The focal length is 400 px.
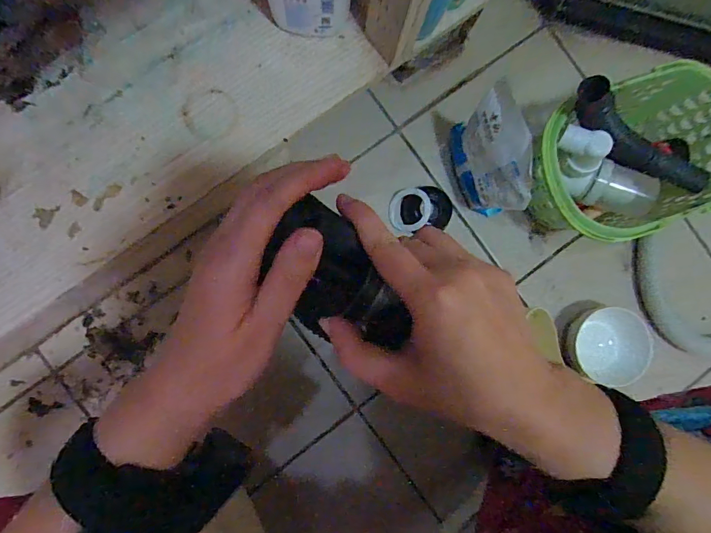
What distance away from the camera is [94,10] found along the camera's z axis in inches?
18.64

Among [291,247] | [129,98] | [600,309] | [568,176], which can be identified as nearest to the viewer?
[291,247]

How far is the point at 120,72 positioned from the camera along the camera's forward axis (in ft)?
1.532

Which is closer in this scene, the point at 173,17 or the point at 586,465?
the point at 586,465

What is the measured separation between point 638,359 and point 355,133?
540mm

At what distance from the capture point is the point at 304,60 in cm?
48.8

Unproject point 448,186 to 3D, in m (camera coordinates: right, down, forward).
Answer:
(0.145, -0.125, 0.624)

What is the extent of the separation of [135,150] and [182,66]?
11.6 cm

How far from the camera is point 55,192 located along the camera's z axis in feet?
1.476

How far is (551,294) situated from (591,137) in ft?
0.813

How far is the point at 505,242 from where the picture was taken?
0.627 meters

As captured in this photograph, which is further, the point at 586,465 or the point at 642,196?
the point at 642,196

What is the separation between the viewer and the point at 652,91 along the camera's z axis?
548 millimetres

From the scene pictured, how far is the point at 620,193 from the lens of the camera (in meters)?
0.567

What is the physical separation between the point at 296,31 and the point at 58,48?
27.6 centimetres

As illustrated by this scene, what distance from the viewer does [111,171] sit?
18.02 inches

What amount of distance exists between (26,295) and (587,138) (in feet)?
2.186

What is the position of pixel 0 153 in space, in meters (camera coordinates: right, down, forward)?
(-0.398, -0.127, 0.449)

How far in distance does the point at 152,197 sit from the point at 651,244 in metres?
0.711

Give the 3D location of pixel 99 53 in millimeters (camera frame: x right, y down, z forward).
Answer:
(-299, -249, 468)

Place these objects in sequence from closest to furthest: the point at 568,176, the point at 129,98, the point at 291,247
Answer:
the point at 291,247
the point at 129,98
the point at 568,176

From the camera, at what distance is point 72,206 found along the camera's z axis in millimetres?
452

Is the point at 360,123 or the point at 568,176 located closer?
the point at 568,176
